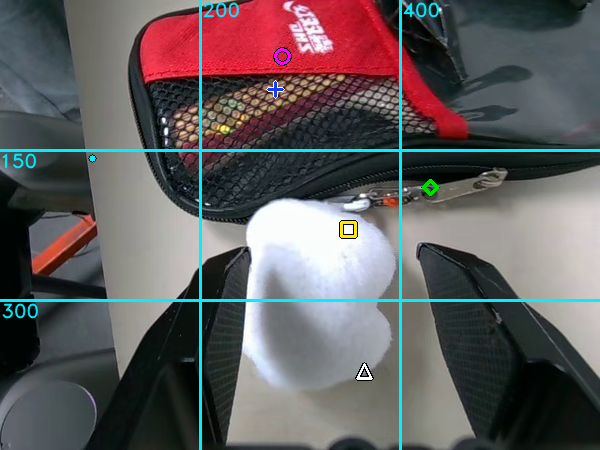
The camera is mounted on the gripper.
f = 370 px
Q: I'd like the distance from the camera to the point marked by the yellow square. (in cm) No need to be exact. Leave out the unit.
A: 12
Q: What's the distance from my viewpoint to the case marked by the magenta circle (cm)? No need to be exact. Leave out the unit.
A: 16
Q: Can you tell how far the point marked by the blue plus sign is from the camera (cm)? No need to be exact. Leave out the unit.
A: 15
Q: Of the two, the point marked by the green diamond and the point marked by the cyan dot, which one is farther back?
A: point marked by the cyan dot
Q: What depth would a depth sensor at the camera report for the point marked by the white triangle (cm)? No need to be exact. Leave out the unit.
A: 12
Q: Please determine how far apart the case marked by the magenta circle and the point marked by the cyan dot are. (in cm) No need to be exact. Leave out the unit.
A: 11
